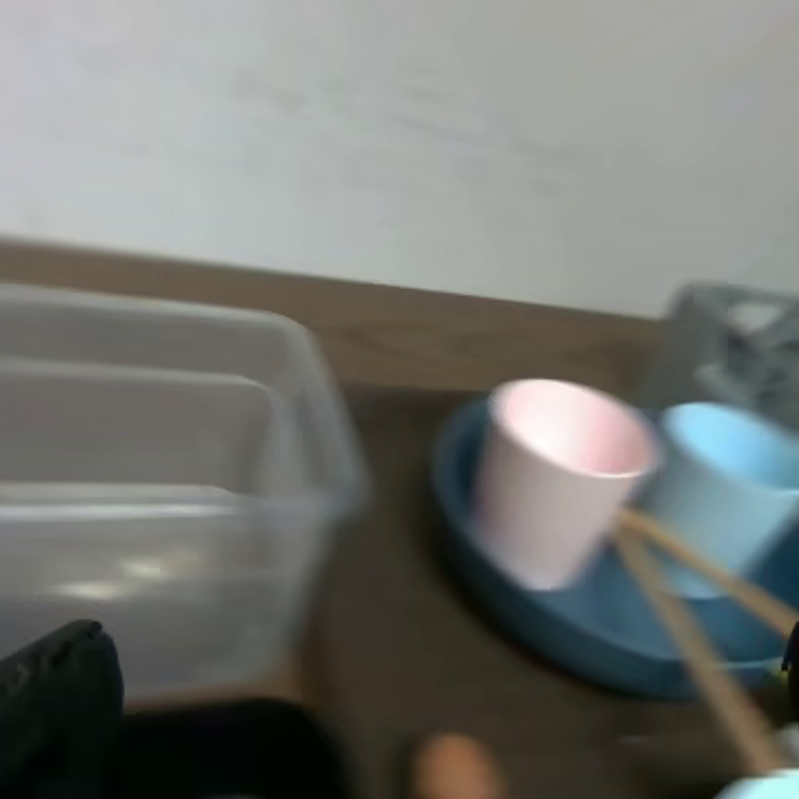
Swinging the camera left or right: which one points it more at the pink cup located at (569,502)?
right
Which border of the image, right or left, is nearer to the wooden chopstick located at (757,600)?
right
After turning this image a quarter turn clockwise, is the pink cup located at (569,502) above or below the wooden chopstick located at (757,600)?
above
